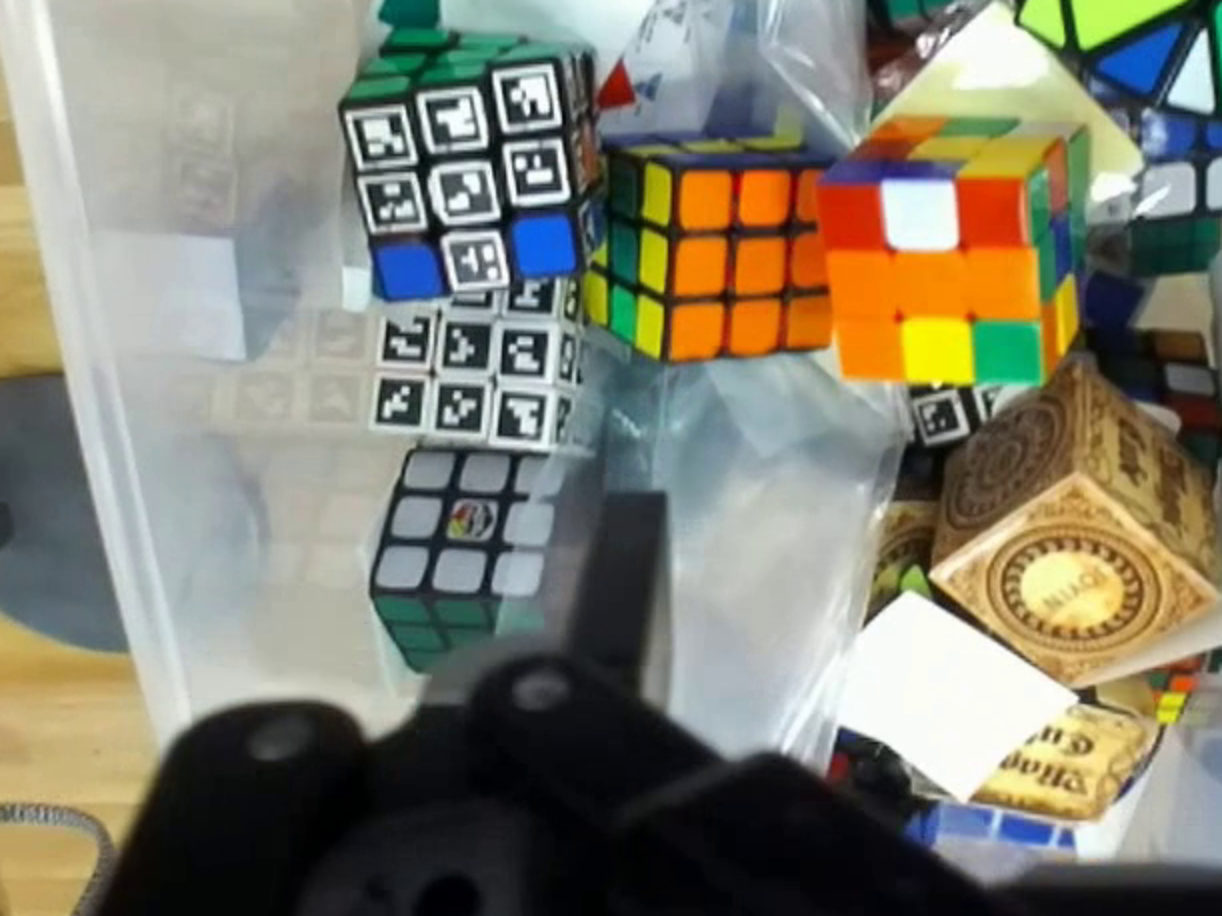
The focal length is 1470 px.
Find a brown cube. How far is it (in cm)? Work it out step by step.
Location: (1081, 559)
Edges: (976, 433), (1173, 630)
Apparent size = √((1173 − 976)² + (630 − 433)²) = 279 px
Real size ≈ 8.2 cm
Distance = focal length × real size / apparent size = 1470 × 8.2 / 279 = 43.2 cm
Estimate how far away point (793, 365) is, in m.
0.451
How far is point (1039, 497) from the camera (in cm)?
39.8
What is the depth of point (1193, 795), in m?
0.524
